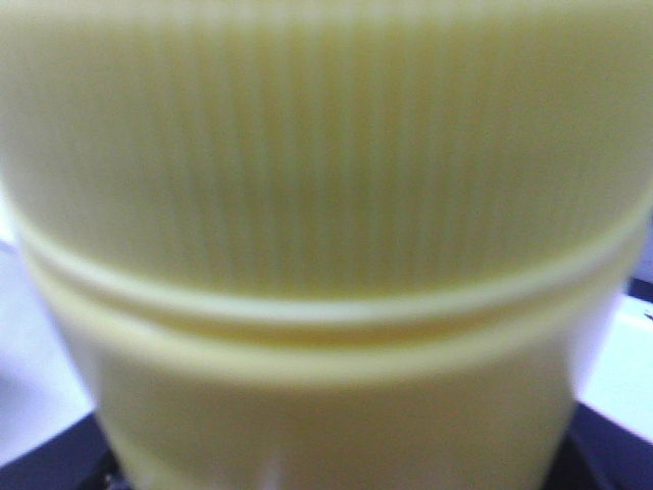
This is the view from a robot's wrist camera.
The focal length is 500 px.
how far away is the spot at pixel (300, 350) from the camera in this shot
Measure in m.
0.098 m

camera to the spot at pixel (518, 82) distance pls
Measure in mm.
104 mm

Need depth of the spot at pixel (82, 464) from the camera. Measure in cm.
6.2 cm

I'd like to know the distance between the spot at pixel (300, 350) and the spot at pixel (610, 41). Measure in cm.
9.1 cm

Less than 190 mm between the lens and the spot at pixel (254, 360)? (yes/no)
Yes

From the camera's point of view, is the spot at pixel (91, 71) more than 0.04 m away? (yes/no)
Yes

